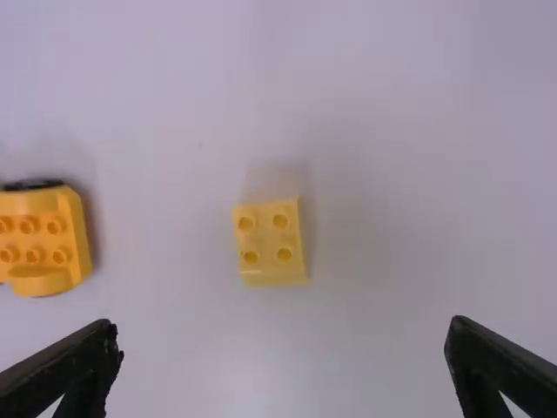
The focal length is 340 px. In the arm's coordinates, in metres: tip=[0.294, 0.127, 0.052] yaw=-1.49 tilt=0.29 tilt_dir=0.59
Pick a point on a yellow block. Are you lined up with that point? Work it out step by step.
Yellow block: at (271, 243)
Going straight down, the gripper lands at: (302, 259)
Offset right in the picture ≈ -0.014 m
Offset up in the picture ≈ 0.008 m
Picture right, in the arm's axes = (cos(yaw), sin(yaw)) = (cos(-1.49), sin(-1.49)) = (0.081, -0.997)
Picture up, in the arm's axes = (-sin(yaw), cos(yaw)) = (0.997, 0.081)
Move = offset right * picture right + offset up * picture up = -0.014 * (0.081, -0.997) + 0.008 * (0.997, 0.081) = (0.007, 0.015) m
New position = tip + move = (0.294, 0.127) + (0.007, 0.015) = (0.301, 0.142) m
Distance to move = sqrt(0.007^2 + 0.015^2) = 0.017 m
Lined up (within 0.02 m)? 0.017 < 0.02, so yes
